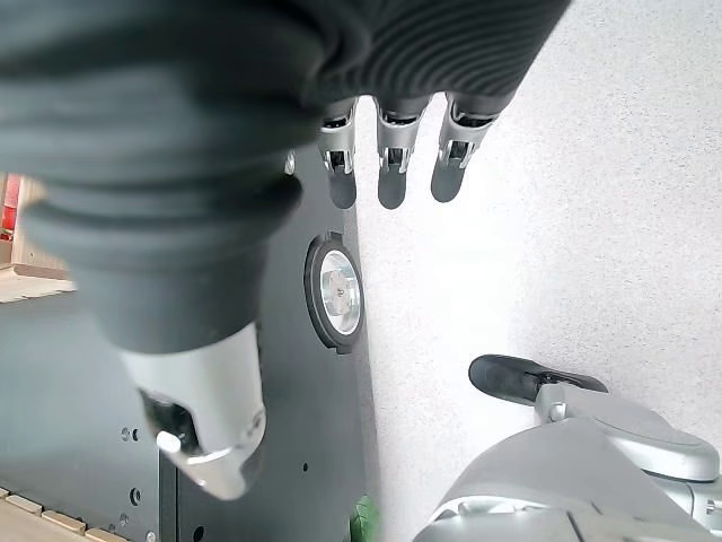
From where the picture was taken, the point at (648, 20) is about 55.2 cm away.
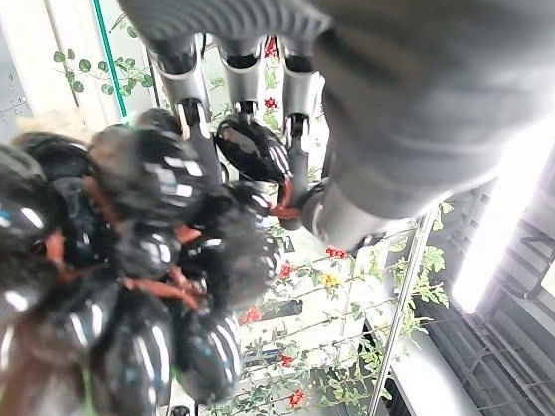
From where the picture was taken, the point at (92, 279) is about 9.7 cm away.
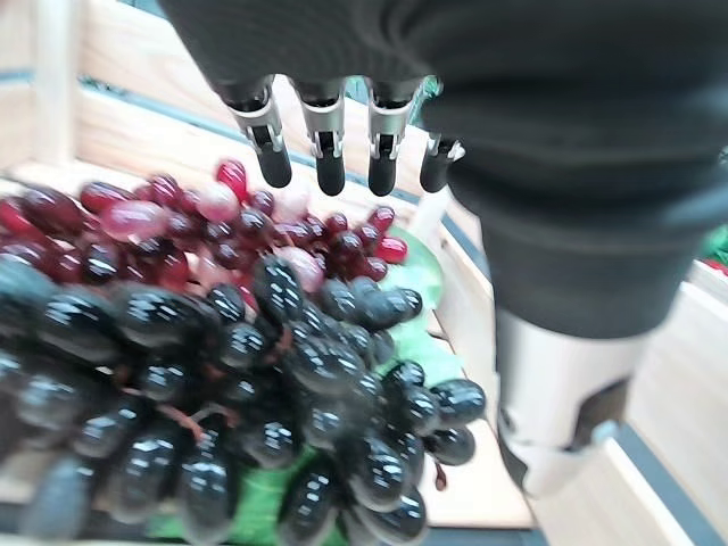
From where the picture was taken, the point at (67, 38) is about 27.1 cm away.
